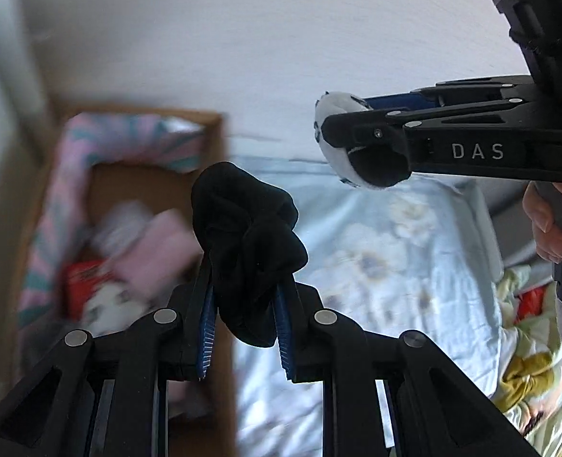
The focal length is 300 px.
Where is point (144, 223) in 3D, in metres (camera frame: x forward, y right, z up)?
(0.288, -0.142, 0.004)

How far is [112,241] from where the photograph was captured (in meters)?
0.277

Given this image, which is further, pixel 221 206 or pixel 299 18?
pixel 299 18

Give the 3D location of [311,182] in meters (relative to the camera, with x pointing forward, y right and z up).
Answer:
(0.429, 0.044, 0.066)

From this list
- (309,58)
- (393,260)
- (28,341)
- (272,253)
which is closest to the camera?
(272,253)

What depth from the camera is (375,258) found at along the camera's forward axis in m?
0.424

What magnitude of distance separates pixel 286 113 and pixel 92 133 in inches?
8.96

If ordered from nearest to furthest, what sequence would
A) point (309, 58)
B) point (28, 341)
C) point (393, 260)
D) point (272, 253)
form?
point (272, 253) → point (28, 341) → point (309, 58) → point (393, 260)

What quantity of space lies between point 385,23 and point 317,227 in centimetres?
27.1

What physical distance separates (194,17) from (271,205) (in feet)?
0.701

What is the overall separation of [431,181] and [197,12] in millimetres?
509

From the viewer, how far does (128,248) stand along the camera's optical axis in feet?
0.898

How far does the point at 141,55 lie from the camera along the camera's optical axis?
0.234 m

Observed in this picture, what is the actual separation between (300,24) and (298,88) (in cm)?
8.2

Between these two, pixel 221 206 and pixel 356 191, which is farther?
pixel 356 191

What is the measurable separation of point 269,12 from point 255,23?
0.017 metres

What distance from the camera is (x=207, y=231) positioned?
0.109 m

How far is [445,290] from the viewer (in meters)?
0.444

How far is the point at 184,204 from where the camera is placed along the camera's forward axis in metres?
0.340

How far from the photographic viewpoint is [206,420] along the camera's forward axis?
0.846ft

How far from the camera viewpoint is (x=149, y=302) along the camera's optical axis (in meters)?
0.258

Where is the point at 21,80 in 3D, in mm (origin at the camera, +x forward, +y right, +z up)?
(180, -254, 141)

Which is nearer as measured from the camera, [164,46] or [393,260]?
[164,46]
